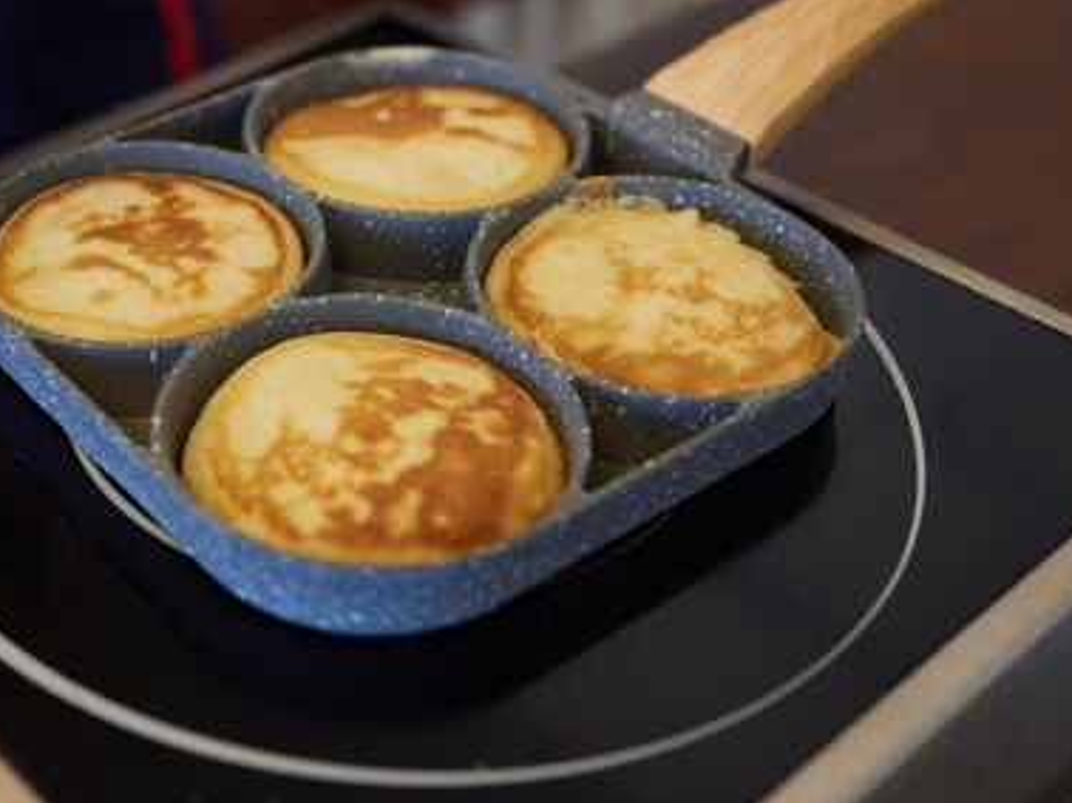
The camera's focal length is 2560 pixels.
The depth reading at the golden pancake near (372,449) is 60.7 cm.
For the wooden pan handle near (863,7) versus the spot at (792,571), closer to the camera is the spot at (792,571).
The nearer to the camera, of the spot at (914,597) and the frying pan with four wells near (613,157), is the spot at (914,597).
